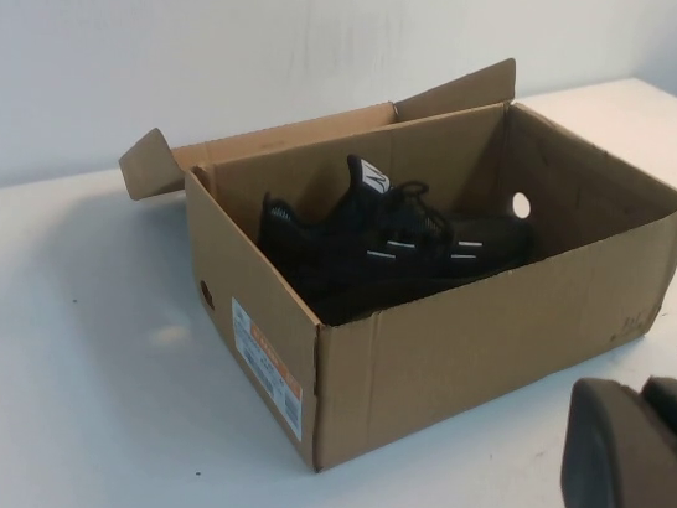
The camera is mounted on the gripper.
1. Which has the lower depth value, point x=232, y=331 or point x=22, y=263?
point x=232, y=331
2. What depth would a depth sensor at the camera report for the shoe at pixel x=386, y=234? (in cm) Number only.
59.4
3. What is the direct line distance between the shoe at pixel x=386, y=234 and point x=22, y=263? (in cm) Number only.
33.1
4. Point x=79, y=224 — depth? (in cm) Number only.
73.3
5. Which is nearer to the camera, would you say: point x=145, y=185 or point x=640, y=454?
point x=640, y=454
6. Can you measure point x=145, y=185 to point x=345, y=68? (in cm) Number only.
31.6
